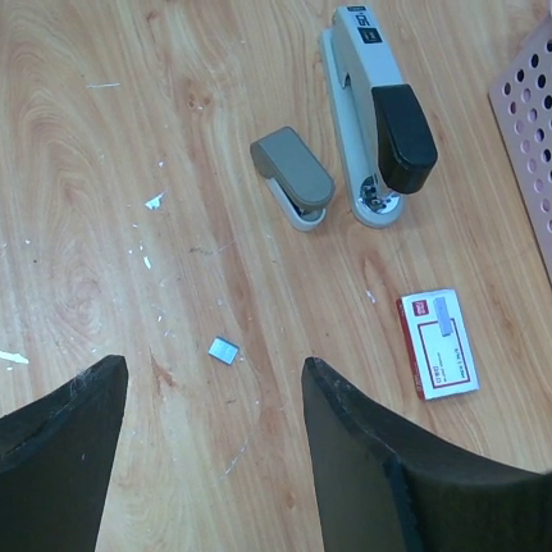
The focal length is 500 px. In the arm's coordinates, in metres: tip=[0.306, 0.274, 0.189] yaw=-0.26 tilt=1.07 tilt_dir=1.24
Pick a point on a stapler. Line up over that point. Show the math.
Stapler: at (382, 127)
Where the gripper would land: (190, 388)
Error right in the image ≈ 0.110 m
Error up in the image ≈ 0.154 m
Image right, in the arm's axes = (cos(yaw), sin(yaw)) = (cos(-0.26), sin(-0.26)) = (0.966, -0.257)
Image up, in the arm's axes = (-sin(yaw), cos(yaw)) = (0.257, 0.966)
Move = error right × image right + error up × image up = 0.110 × (0.966, -0.257) + 0.154 × (0.257, 0.966) = (0.146, 0.120) m
Target = tip + move = (0.306, 0.274) + (0.146, 0.120) = (0.452, 0.394) m
Length of the move = √(0.146² + 0.120²) = 0.189 m
Lined up to begin with (within 0.02 m)? 0.189 ≥ 0.02, so no
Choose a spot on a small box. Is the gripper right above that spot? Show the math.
Small box: at (441, 357)
Where the gripper would land: (190, 388)
Error right in the image ≈ 0.162 m
Error up in the image ≈ 0.020 m
Image right, in the arm's axes = (cos(yaw), sin(yaw)) = (cos(-0.26), sin(-0.26)) = (0.966, -0.257)
Image up, in the arm's axes = (-sin(yaw), cos(yaw)) = (0.257, 0.966)
Move = error right × image right + error up × image up = 0.162 × (0.966, -0.257) + 0.020 × (0.257, 0.966) = (0.162, -0.022) m
Target = tip + move = (0.306, 0.274) + (0.162, -0.022) = (0.468, 0.252) m
Length of the move = √(0.162² + (-0.022)²) = 0.163 m
Lined up (within 0.02 m)? 0.163 ≥ 0.02, so no
